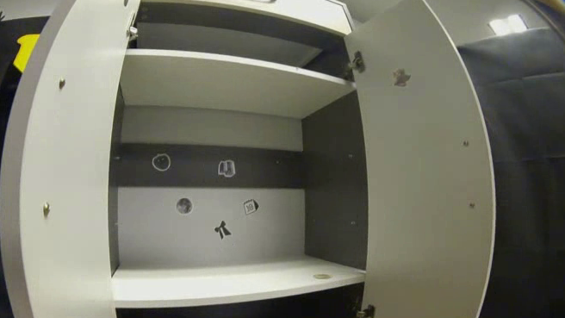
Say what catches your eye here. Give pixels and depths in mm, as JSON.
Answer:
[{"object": "cabinet", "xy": [232, 285], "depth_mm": 421}]

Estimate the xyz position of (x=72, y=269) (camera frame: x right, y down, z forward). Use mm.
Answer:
(-165, 95, 155)

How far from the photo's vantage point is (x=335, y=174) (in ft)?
2.16

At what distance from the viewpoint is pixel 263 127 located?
0.76 m

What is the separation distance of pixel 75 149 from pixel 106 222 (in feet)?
0.60

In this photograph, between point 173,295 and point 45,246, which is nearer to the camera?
point 45,246

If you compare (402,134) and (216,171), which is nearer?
(402,134)

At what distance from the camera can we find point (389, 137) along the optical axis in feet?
1.64

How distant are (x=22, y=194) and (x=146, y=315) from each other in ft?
2.04

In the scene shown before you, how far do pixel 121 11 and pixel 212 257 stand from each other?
63.1cm

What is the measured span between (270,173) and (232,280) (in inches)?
14.11

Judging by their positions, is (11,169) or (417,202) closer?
(11,169)

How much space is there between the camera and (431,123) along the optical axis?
41.3 cm

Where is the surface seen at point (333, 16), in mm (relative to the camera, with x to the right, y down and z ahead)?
(154, -433, 638)

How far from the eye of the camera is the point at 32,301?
0.08 metres

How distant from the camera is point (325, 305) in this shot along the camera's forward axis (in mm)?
582

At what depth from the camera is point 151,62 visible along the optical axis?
0.45m

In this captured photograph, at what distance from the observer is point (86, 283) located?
18.4cm
